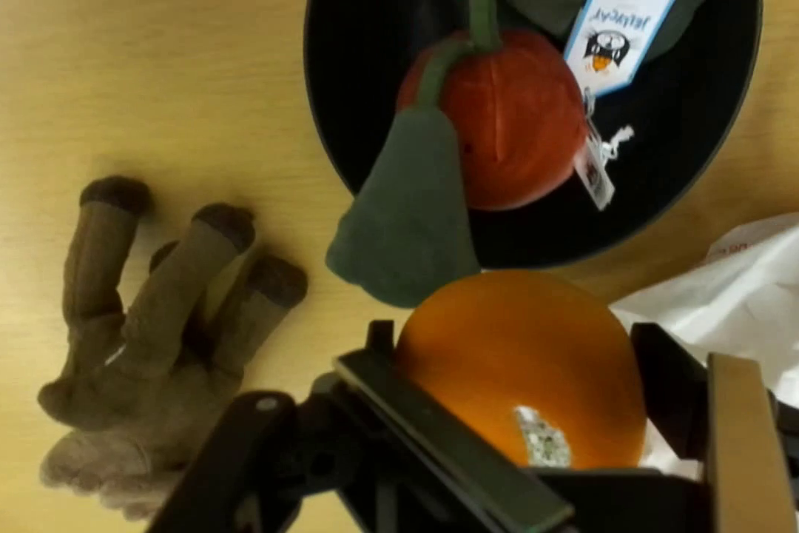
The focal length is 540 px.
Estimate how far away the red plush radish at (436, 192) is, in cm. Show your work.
Physical size ≈ 12.4 cm
Endpoints: (364, 288), (549, 44)
Apparent size = √((549 - 364)² + (288 - 44)²) = 306 px
Distance from the camera = focal length × physical size / apparent size = 540 × 12.4 / 306 = 21.9 cm
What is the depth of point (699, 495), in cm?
8.9
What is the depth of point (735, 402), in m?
0.108
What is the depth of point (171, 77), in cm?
28.0
